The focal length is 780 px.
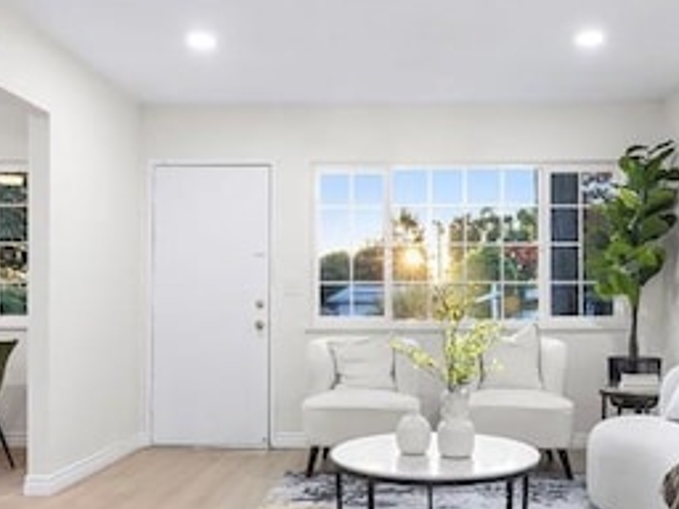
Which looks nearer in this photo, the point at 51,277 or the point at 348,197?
the point at 51,277

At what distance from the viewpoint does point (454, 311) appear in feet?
12.6

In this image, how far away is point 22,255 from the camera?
6.29 meters

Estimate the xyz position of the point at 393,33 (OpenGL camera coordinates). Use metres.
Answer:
(0.31, 1.19, -4.42)

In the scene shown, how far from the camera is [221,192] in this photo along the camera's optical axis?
607 cm

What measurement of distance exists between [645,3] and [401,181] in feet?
7.92

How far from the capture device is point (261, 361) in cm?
593

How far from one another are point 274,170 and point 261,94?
59 centimetres

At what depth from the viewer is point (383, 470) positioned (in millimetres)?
2909

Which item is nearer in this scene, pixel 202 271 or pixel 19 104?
pixel 19 104

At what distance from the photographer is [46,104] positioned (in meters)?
4.61

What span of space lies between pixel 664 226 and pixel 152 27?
137 inches

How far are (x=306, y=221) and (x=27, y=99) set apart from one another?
2.20 metres

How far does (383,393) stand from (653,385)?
1.72 m

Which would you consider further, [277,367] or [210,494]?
[277,367]

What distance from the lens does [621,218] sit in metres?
5.29

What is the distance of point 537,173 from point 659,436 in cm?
282

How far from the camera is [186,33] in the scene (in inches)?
177

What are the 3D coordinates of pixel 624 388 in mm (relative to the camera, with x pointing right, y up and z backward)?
(1815, -854, -4769)

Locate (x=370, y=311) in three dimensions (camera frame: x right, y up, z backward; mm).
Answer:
(247, -451, -5937)

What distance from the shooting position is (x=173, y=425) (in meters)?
5.96
